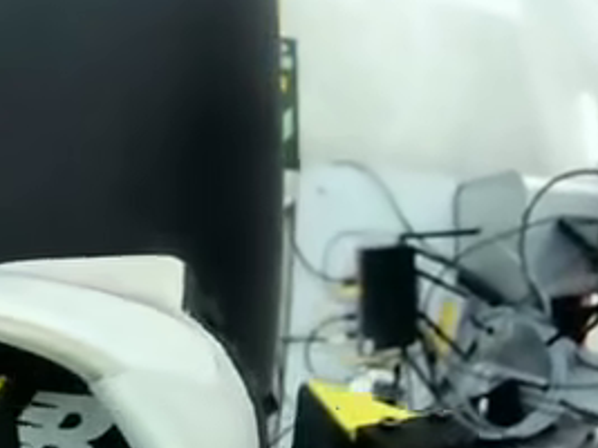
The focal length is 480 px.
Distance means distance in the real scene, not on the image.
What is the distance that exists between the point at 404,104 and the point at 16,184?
3.349 feet

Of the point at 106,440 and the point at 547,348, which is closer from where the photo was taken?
the point at 106,440

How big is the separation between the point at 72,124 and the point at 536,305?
84.2cm

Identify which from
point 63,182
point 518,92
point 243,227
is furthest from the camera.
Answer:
point 518,92

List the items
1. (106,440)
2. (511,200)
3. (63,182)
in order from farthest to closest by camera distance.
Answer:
1. (511,200)
2. (63,182)
3. (106,440)

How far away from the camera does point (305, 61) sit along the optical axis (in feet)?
3.284

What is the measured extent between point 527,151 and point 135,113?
126.1 cm

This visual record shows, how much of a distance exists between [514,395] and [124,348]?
1.008 meters

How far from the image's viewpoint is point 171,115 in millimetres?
175

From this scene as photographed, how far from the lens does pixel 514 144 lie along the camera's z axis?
1.185 m

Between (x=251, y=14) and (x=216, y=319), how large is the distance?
0.126 meters

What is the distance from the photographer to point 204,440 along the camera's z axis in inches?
3.23

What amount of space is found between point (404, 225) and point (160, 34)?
2.687 feet

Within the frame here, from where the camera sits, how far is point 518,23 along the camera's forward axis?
124.3 centimetres

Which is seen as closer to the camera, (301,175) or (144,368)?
(144,368)

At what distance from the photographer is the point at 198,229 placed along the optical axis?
0.177m

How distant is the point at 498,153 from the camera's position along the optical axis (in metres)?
1.162

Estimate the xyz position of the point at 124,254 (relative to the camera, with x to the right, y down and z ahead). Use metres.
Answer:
(-0.064, 0.012, 0.167)

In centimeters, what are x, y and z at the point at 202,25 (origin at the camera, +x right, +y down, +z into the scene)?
(-3.6, -8.2, 18.0)

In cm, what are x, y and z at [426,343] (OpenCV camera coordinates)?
(26.9, 23.7, 92.0)

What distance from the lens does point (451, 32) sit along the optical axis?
3.759 ft

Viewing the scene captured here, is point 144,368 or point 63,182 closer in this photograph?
point 144,368

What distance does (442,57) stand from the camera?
1.127 m
